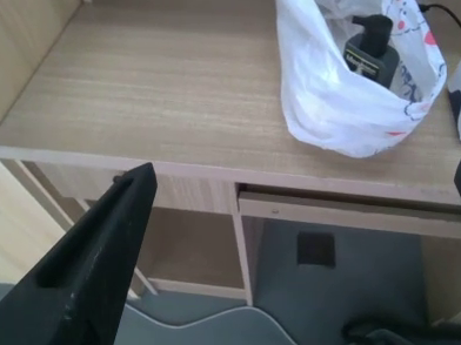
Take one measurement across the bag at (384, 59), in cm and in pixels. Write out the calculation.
Actual size ≈ 19.3 cm
Opposite edges: (281, 67), (441, 56)
Size in pixels = √((441 − 281)² + (67 − 56)²) = 160 px
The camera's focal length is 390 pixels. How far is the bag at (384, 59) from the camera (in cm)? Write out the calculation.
Distance from the camera = focal length × actual size / size in pixels = 390 × 19.3 / 160 = 47.0 cm
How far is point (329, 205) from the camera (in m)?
0.571
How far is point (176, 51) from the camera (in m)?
0.608
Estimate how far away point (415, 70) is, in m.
0.495
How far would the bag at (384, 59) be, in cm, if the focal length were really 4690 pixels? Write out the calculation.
Distance from the camera = focal length × actual size / size in pixels = 4690 × 19.3 / 160 = 565.7 cm
